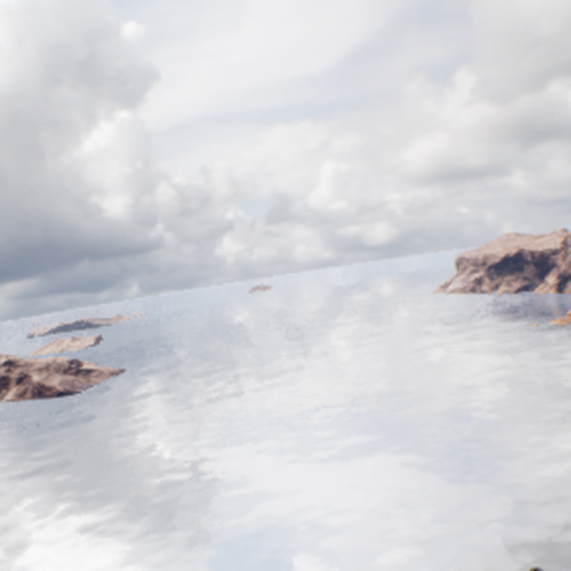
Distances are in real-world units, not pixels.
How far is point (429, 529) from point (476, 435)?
86.2 ft

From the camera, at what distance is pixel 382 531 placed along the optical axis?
2238 inches

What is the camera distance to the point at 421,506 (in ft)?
201

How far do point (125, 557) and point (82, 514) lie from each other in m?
14.2

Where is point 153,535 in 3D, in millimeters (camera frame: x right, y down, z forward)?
(-13122, 25119, 60708)

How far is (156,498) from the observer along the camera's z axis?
70.8 m

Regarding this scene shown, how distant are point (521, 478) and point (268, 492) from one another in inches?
999

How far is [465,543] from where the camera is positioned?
53139mm

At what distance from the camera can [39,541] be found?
61913 millimetres

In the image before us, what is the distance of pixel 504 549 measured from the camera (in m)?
51.5

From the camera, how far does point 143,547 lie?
191ft

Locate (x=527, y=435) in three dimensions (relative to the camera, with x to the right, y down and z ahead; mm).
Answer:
(27636, 18229, 78459)

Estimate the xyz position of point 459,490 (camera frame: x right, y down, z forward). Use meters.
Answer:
(16.85, 20.59, 64.22)

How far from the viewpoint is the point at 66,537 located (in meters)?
62.3

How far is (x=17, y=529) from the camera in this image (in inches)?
2593
